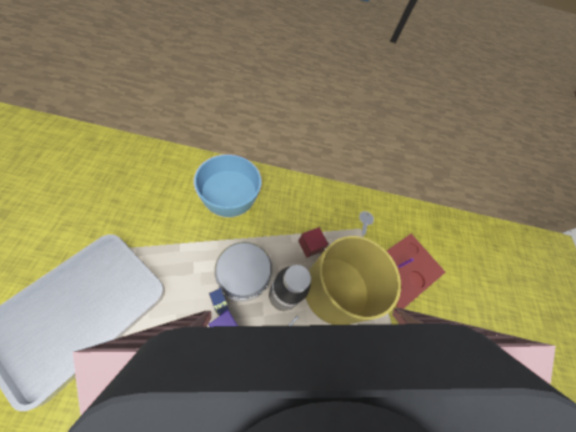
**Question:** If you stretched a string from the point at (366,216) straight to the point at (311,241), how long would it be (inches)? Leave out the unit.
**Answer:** 5.6

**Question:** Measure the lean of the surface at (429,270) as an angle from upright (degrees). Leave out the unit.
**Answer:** 89

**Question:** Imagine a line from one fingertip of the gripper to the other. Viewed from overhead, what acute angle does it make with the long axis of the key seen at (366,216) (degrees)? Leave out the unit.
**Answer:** 90

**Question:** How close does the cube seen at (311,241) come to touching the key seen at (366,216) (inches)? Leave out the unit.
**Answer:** 3.3

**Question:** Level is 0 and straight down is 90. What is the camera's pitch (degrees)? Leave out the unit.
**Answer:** 60

